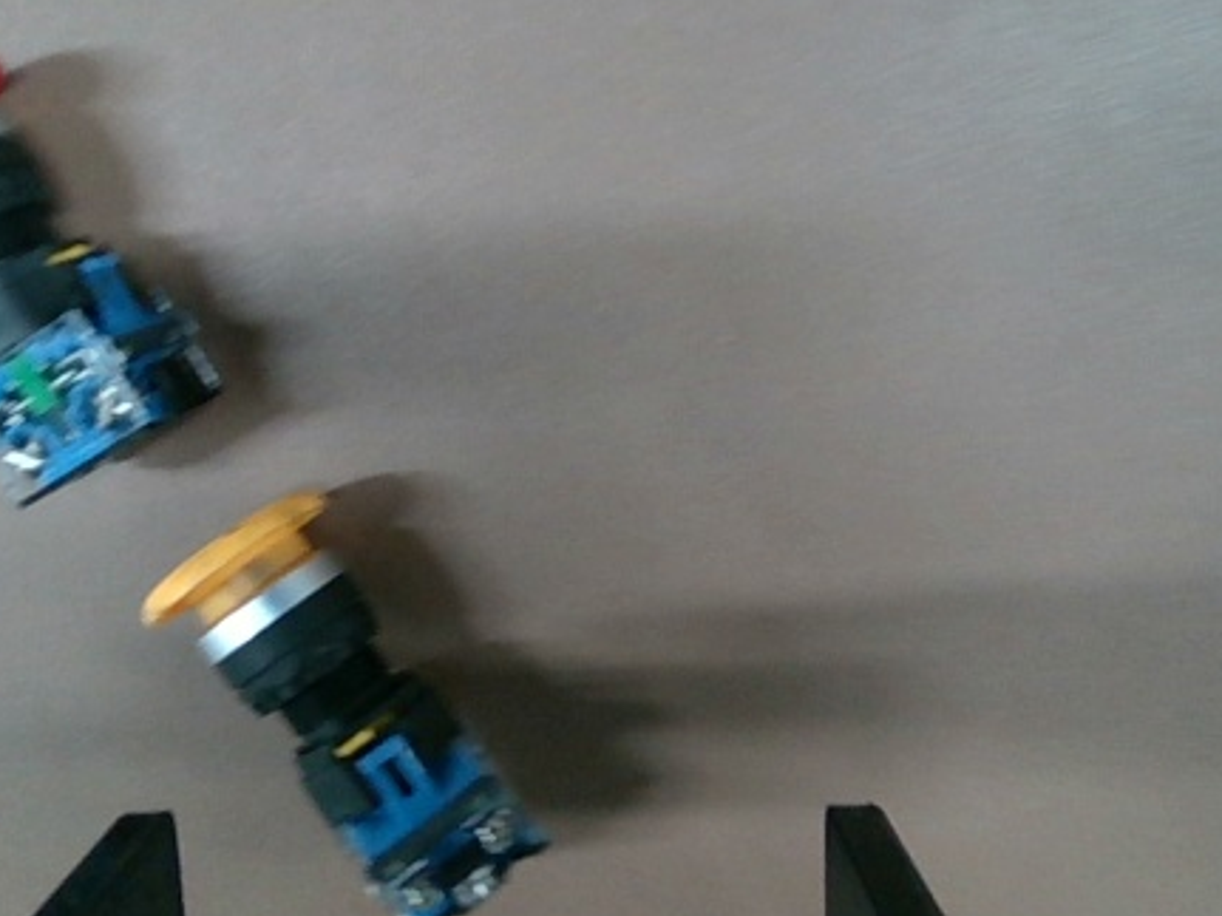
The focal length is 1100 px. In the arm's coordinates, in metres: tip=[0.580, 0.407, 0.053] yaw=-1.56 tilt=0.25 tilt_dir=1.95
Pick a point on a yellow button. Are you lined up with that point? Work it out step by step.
Yellow button: at (327, 696)
Going straight down, the gripper lands at: (582, 676)
Gap right in the image ~ -0.039 m
Gap up in the image ~ 0.007 m
Image right, in the arm's axes = (cos(yaw), sin(yaw)) = (cos(-1.56), sin(-1.56)) = (0.011, -1.000)
Image up, in the arm's axes = (-sin(yaw), cos(yaw)) = (1.000, 0.011)
Move = gap right * image right + gap up * image up = -0.039 * (0.011, -1.000) + 0.007 * (1.000, 0.011) = (0.007, 0.039) m
Goal = tip + move = (0.580, 0.407) + (0.007, 0.039) = (0.587, 0.446) m
Distance to move = sqrt(0.007**2 + 0.039**2) = 0.040 m
Lined up (within 0.02 m)? 0.040 >= 0.02, so no
